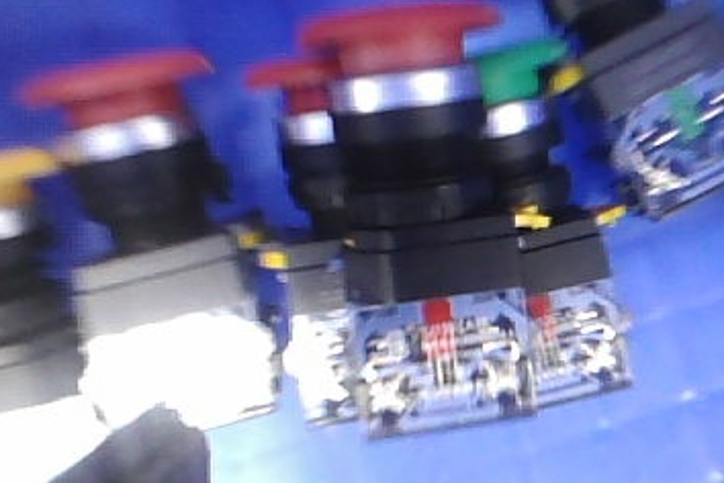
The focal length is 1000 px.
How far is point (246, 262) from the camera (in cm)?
19.8
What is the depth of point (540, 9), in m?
0.23
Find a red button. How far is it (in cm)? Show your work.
Position in the image: (127, 86)
Edges: (112, 58), (120, 119)
Size in pixels = √((120 - 112)² + (119 - 58)²) = 62 px
Physical size ≈ 1.1 cm
Depth = focal length × physical size / size in pixels = 1000 × 1.1 / 62 = 17.7 cm
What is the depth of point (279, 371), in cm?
19.9
